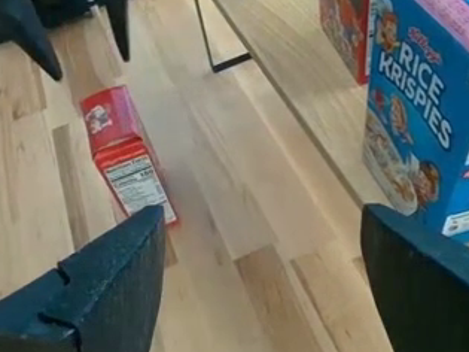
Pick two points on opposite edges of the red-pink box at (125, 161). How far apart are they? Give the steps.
Real span ≈ 4.3 cm
Opposite edges: (100, 172), (153, 151)
Span in pixels = √((153 − 100)² + (172 − 151)²) = 57 px
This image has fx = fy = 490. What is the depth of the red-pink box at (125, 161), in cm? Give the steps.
Distance from the camera = focal length × real span ÷ span in pixels = 490 × 4.3 ÷ 57 = 37.0 cm
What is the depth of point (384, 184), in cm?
26.6
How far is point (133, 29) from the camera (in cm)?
67.5
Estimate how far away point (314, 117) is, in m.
0.32
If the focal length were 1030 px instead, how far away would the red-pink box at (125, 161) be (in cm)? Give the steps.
Distance from the camera = focal length × real span ÷ span in pixels = 1030 × 4.3 ÷ 57 = 77.7 cm
